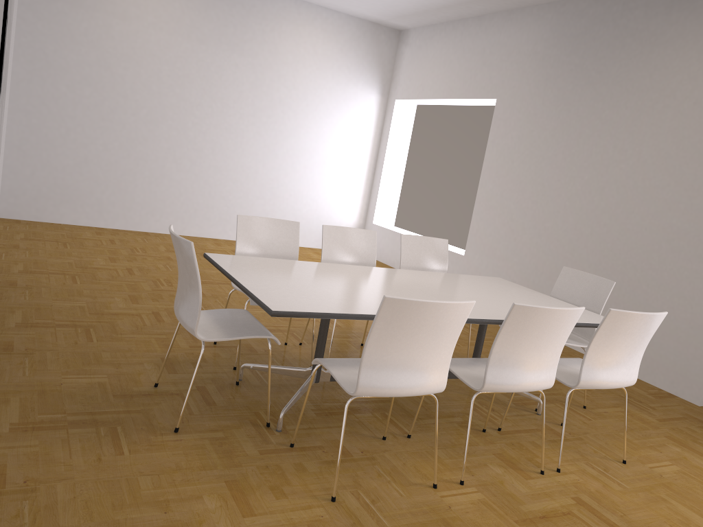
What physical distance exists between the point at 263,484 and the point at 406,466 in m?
0.76

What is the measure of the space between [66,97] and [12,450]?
598 cm

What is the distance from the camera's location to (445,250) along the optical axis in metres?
5.07

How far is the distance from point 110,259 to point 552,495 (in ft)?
16.2

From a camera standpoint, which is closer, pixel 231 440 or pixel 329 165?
pixel 231 440

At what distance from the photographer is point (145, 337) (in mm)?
4166

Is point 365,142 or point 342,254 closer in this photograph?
point 342,254

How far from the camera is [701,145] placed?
5.04m

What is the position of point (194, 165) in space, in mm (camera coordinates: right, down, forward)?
(-2150, -1176, 8343)

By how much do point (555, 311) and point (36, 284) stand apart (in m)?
4.09

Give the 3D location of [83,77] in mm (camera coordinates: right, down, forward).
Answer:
(-3301, -2129, 7494)

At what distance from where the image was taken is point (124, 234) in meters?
7.79

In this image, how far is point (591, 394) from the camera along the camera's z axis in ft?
15.4

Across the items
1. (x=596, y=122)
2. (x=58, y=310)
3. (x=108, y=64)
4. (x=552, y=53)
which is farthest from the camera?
(x=108, y=64)

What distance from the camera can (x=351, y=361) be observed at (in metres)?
2.95

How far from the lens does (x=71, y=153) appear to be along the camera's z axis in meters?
7.62

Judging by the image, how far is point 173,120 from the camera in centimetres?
809

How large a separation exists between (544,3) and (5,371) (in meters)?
6.29

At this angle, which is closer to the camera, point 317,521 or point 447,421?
point 317,521

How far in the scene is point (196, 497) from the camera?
8.03 feet

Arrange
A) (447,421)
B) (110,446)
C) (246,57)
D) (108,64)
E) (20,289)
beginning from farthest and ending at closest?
(246,57) > (108,64) > (20,289) > (447,421) > (110,446)

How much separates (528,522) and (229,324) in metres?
1.72

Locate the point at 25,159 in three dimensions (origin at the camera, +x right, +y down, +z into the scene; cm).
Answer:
(-396, -111, 739)
